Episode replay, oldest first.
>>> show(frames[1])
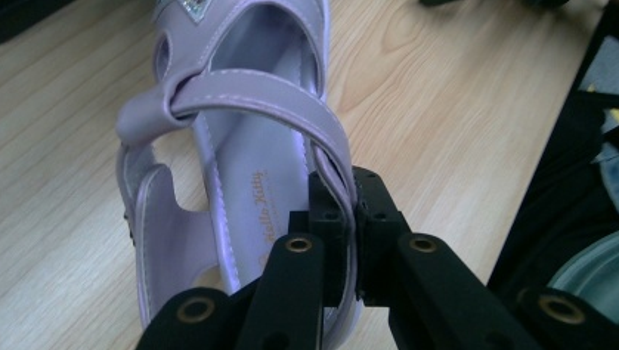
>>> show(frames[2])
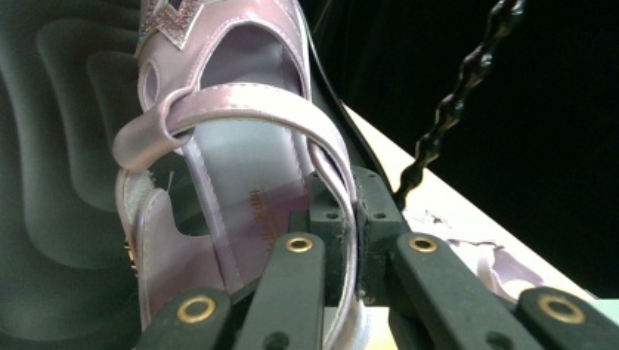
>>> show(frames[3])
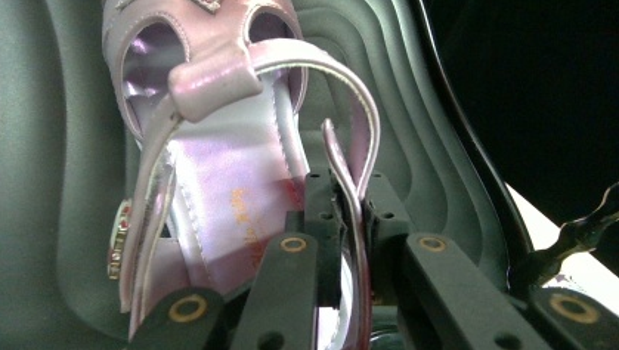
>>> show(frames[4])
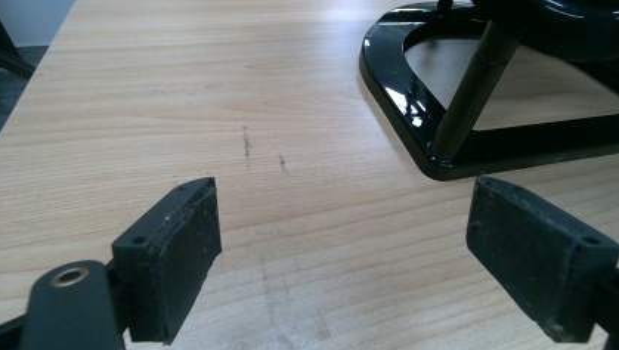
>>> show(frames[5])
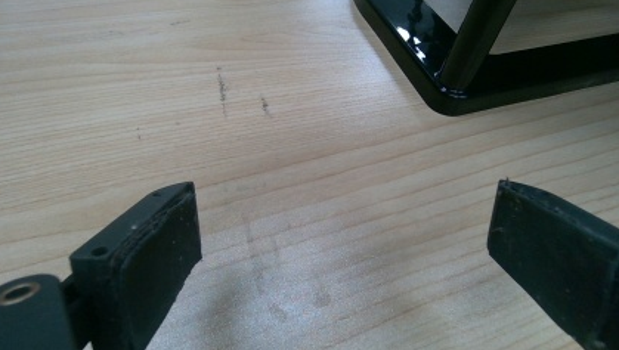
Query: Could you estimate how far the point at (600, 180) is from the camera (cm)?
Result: 15.1 centimetres
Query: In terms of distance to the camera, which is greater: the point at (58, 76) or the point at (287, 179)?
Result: the point at (58, 76)
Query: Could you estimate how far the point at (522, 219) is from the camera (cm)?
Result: 7.7 centimetres
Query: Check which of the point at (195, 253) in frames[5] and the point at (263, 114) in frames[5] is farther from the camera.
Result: the point at (263, 114) in frames[5]
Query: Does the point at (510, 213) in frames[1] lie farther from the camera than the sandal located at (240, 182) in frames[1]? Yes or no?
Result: yes
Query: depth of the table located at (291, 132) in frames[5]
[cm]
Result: 16.1 centimetres
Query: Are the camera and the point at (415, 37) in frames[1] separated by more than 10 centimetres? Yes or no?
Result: yes
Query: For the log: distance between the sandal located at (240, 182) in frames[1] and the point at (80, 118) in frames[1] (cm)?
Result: 8.1 centimetres
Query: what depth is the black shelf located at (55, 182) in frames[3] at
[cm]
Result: 11.4 centimetres
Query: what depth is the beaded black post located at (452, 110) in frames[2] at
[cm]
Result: 19.9 centimetres
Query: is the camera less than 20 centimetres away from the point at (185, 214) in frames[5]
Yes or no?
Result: yes
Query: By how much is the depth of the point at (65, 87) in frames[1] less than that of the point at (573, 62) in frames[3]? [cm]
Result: 68.6 centimetres
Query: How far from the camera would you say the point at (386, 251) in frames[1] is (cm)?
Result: 8.1 centimetres
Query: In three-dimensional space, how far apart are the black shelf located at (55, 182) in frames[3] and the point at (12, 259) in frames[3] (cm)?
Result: 2.8 centimetres
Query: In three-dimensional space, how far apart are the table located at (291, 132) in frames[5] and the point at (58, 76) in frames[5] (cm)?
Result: 13.9 centimetres
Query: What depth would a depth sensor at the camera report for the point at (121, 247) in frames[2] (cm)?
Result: 16.6 centimetres
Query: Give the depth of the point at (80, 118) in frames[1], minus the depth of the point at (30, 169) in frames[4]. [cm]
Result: -4.1 centimetres
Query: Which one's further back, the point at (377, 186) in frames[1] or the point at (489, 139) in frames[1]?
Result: the point at (489, 139) in frames[1]
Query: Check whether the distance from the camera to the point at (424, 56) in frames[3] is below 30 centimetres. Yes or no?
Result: yes
